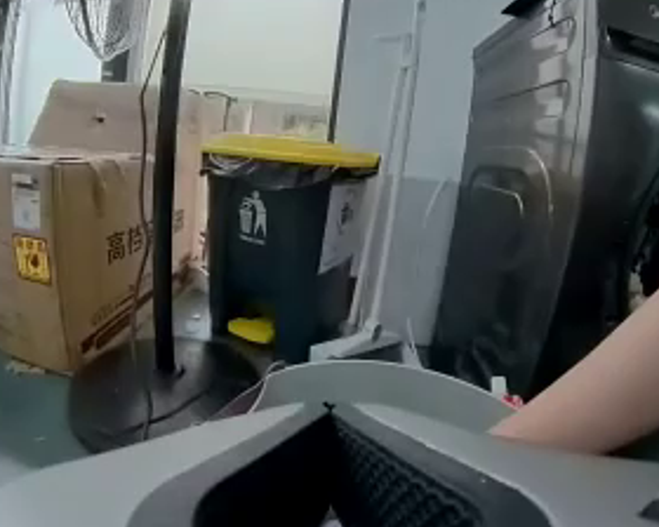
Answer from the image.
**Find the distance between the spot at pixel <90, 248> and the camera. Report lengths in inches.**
27.2

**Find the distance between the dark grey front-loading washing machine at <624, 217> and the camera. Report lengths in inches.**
15.3

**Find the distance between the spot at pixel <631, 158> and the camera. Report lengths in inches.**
14.3

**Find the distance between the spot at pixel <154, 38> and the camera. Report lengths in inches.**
49.9

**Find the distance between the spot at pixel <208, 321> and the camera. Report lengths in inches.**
40.9

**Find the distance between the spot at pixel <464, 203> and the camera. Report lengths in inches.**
32.0

